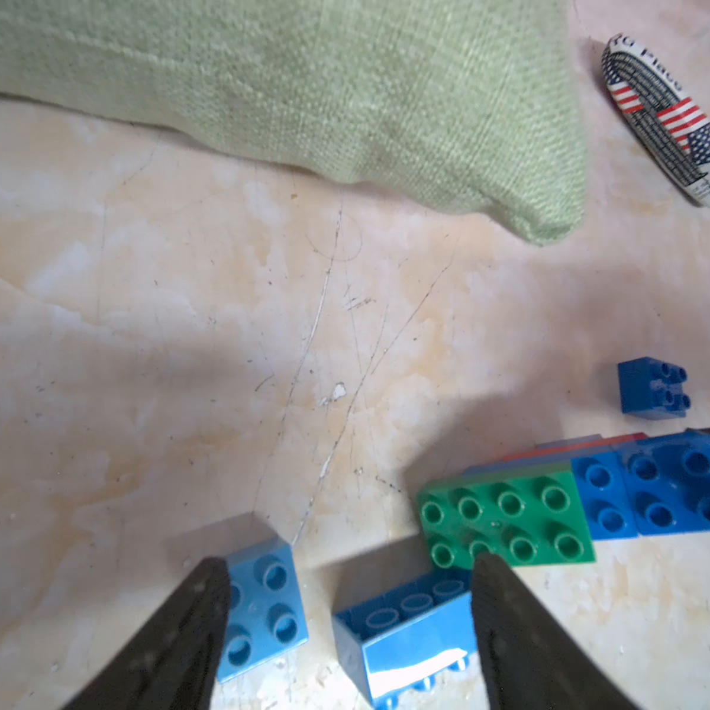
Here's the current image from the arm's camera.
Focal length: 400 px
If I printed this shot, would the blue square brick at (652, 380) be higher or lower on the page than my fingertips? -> The blue square brick at (652, 380) is higher in the shot.
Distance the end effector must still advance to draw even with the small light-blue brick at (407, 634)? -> 0.022 m along the approach axis.
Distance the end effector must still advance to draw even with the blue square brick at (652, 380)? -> 0.146 m along the approach axis.
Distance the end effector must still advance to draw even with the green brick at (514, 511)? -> 0.050 m along the approach axis.
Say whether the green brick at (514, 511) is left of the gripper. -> No
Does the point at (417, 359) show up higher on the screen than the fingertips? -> Yes.
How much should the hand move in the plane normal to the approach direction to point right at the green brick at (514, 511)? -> Aligning the claw with the green brick at (514, 511) in the tool frame takes 0.064 m to the right and 0.034 m down.
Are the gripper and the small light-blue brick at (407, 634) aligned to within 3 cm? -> No
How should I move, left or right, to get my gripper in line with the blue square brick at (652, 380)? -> I'm going with right.
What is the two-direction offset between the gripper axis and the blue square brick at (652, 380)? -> Shift 0.184 m to the right and 0.036 m down.
